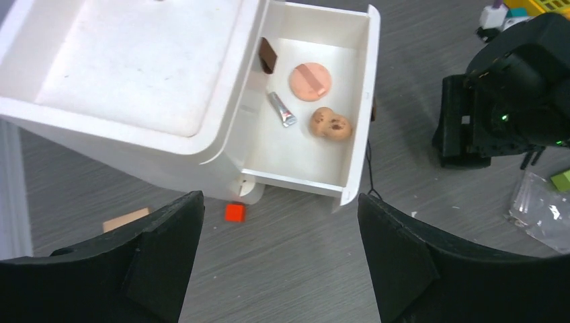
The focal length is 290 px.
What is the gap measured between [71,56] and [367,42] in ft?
1.076

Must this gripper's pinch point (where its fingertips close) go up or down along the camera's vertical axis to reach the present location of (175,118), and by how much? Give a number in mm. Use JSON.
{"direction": "up", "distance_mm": 57}

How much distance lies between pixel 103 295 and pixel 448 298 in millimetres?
81

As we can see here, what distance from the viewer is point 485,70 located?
0.796 ft

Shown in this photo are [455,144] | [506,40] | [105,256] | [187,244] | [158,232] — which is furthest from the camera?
[455,144]

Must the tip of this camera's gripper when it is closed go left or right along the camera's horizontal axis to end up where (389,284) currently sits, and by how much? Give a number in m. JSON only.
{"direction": "right", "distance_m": 0.041}

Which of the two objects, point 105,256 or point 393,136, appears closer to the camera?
point 105,256

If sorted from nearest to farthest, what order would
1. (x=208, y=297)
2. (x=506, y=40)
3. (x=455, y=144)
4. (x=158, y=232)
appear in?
(x=158, y=232) → (x=506, y=40) → (x=455, y=144) → (x=208, y=297)

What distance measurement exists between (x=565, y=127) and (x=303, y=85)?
0.280 m

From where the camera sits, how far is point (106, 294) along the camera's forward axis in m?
0.069

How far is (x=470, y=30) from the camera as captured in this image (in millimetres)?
526

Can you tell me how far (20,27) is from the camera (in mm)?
244

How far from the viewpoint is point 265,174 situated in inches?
12.75

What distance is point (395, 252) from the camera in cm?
9.9

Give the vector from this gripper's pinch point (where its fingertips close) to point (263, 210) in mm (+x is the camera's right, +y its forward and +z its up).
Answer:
(-31, 309, -57)

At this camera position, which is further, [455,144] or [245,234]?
[245,234]

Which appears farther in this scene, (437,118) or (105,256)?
(437,118)

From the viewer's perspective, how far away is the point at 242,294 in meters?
0.426

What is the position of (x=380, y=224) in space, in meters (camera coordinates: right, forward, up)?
(0.038, 0.116, -0.024)

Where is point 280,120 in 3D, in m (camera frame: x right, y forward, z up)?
(-0.006, 0.408, 0.061)

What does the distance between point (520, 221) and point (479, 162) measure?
0.378 ft

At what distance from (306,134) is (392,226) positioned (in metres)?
0.304

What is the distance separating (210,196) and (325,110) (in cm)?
22.8

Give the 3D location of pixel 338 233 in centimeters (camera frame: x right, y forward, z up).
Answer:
(8.1, 44.1, -10.7)

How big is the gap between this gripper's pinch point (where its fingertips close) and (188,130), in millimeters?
133

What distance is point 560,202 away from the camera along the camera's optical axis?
1.408 feet

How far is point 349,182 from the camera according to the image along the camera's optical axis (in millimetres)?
315
